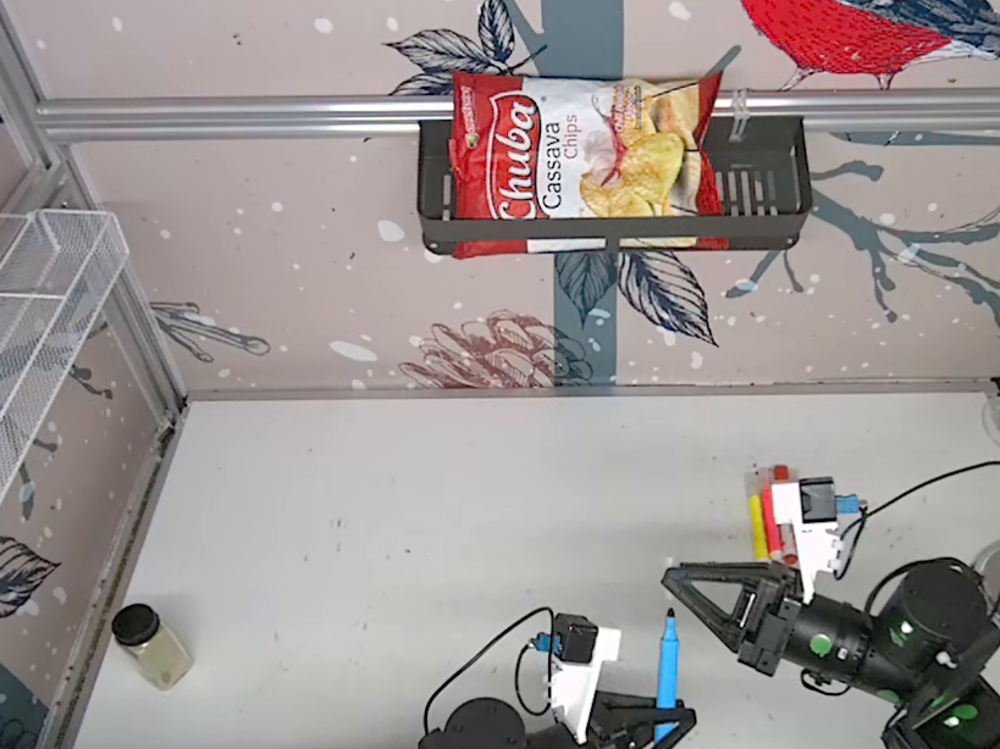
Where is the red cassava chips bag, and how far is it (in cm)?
(543, 164), 89.9 cm
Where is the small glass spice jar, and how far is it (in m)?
(161, 655), 0.918 m
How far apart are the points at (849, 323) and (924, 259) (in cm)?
12.8
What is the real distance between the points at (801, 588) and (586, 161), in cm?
48.8
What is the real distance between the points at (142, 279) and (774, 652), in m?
0.915
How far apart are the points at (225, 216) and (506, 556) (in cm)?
53.3
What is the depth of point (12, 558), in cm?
93.8
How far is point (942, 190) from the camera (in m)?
1.054
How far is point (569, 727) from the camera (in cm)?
69.0
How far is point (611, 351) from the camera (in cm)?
123.7
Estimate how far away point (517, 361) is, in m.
1.248
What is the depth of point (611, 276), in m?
1.150
